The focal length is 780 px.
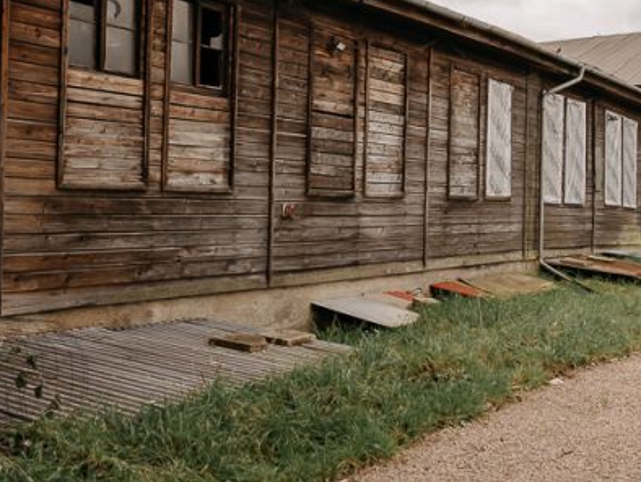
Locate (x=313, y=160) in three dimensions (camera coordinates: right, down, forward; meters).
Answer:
(-0.07, -0.88, 8.58)

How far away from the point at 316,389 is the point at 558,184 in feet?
30.6

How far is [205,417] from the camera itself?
172 inches

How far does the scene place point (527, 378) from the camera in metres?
5.91

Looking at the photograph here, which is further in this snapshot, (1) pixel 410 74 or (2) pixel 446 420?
(1) pixel 410 74

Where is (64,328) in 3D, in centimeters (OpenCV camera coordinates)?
(-203, 69, 647)

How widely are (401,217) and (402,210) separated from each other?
91 millimetres

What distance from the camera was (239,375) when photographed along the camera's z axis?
5.38 m

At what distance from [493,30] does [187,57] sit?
4.90 m

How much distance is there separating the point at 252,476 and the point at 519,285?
25.1ft

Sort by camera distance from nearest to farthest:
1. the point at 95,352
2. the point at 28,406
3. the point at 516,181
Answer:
the point at 28,406 < the point at 95,352 < the point at 516,181

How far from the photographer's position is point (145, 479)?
3.64 m

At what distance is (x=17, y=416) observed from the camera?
4317 millimetres

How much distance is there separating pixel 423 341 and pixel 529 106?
687 centimetres

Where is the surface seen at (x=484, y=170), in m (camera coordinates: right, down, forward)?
(2.41, -1.04, 11.30)

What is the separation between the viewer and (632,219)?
16.1 m

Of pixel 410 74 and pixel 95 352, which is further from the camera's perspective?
pixel 410 74

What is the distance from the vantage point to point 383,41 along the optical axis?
31.1 feet

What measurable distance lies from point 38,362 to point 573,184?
1062 centimetres

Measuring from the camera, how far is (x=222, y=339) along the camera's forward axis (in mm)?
6416

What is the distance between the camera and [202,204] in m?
7.46

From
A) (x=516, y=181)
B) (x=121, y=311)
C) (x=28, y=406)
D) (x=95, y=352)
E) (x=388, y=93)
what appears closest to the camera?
(x=28, y=406)

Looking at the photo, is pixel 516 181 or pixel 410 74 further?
pixel 516 181
